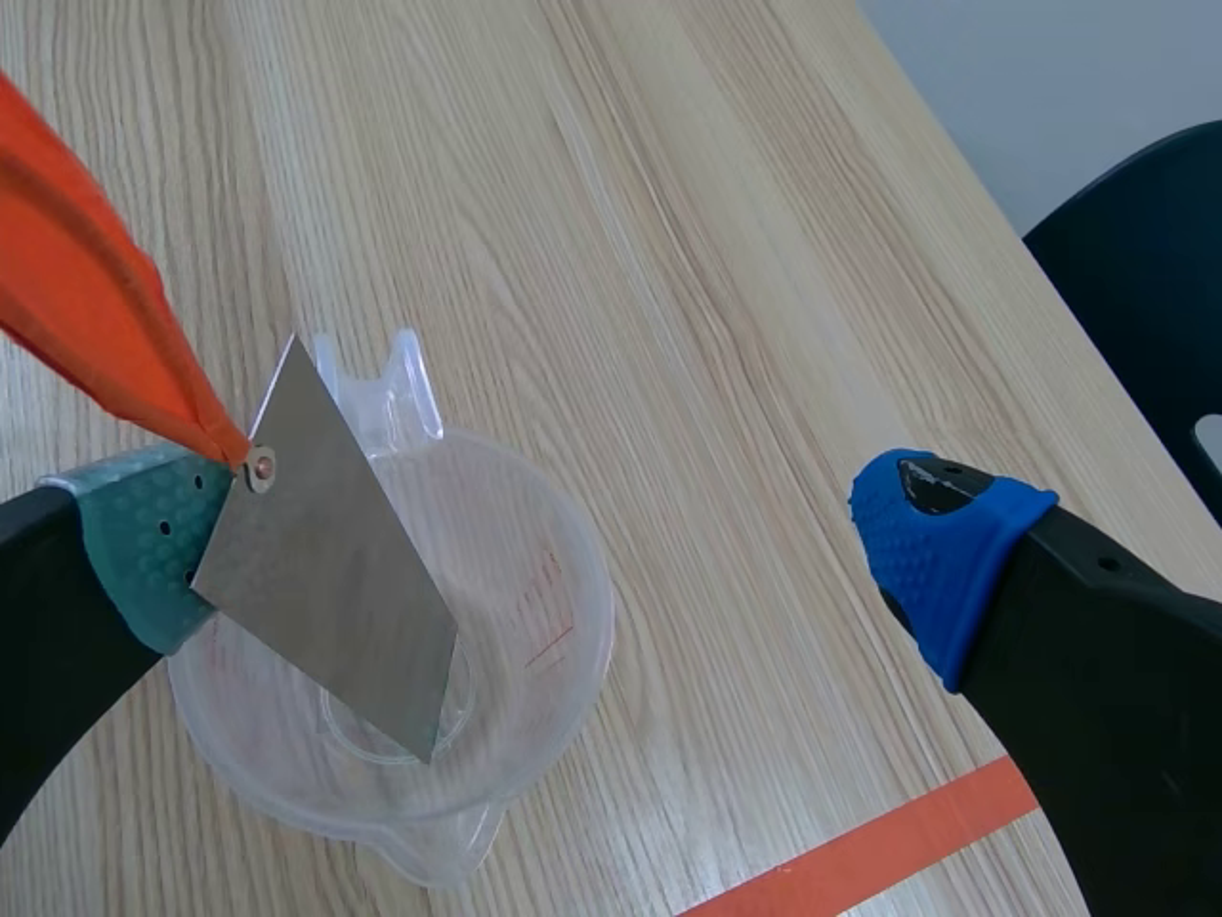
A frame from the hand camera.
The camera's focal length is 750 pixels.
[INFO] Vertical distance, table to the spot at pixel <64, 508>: 178 mm.
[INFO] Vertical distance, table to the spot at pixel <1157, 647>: 209 mm.
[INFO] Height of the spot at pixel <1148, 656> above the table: 207 mm.
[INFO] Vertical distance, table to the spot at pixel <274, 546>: 147 mm.
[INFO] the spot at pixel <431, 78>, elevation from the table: 0 mm.
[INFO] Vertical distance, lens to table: 261 mm.
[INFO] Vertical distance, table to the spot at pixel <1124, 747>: 200 mm.
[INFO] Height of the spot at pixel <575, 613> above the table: 0 mm.
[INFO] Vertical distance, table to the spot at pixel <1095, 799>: 194 mm.
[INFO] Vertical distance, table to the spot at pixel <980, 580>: 189 mm.
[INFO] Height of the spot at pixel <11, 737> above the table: 169 mm.
